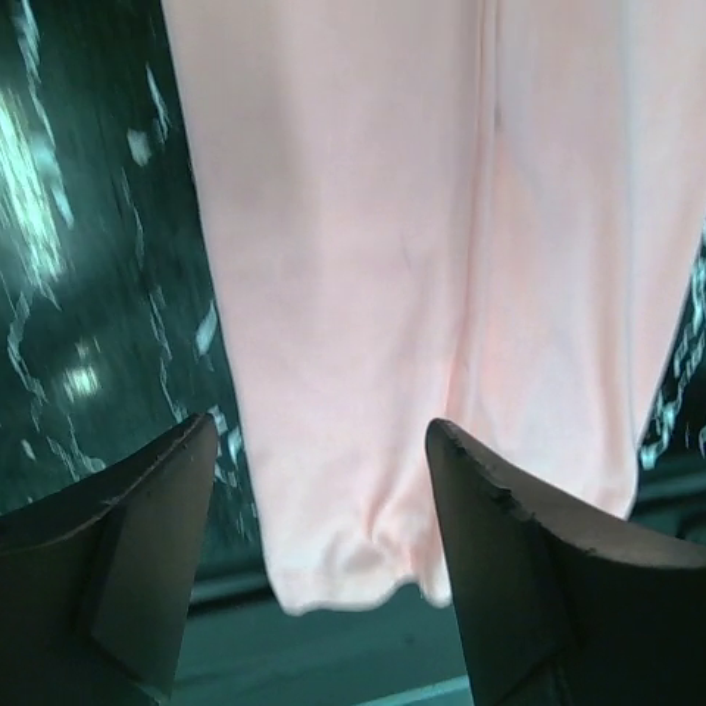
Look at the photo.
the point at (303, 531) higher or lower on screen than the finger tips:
Lower
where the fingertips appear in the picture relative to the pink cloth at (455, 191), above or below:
Below
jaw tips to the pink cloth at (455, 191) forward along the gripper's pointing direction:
11.1 cm
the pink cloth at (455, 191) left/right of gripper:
Right
